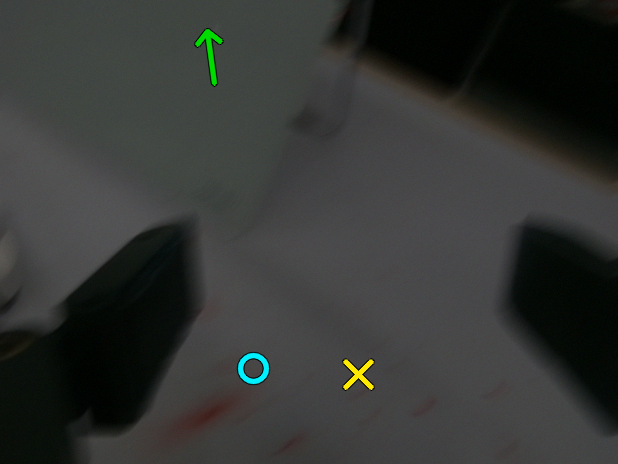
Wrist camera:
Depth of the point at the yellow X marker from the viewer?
0.183 meters or so.
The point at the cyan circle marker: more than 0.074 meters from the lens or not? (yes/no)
Yes.
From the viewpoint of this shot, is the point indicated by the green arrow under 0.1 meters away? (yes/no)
No.
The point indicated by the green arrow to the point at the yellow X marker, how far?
That's roughly 0.175 meters.
